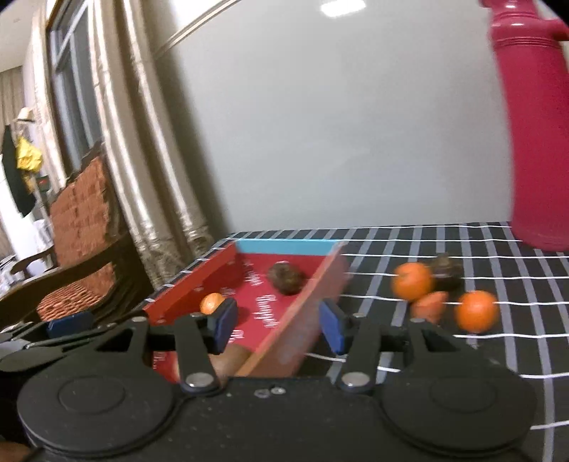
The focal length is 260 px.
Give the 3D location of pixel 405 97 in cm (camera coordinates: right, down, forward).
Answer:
(20.5, -23.2, 34.6)

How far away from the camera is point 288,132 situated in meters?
0.487

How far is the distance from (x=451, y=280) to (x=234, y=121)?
20.32 inches

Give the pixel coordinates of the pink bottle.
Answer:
[533, 124]

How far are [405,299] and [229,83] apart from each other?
53.6 centimetres

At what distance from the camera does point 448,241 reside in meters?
0.326

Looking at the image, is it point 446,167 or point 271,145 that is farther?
point 271,145

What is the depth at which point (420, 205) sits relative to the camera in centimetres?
41.1

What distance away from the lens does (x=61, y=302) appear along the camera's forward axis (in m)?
0.880

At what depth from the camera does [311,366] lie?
213mm

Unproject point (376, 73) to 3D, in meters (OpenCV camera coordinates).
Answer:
(0.160, -0.278, 0.351)

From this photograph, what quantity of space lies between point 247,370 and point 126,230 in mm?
707

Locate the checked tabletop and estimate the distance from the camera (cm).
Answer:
(462, 249), 29.8 cm

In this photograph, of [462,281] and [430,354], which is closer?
[430,354]

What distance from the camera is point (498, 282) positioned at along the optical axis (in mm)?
217

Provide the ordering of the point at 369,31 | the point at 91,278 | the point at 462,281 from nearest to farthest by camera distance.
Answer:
the point at 462,281 → the point at 369,31 → the point at 91,278

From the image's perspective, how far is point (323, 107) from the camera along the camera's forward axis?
0.429 meters

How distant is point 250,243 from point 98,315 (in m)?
0.598

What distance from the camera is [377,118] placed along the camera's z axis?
0.388 meters
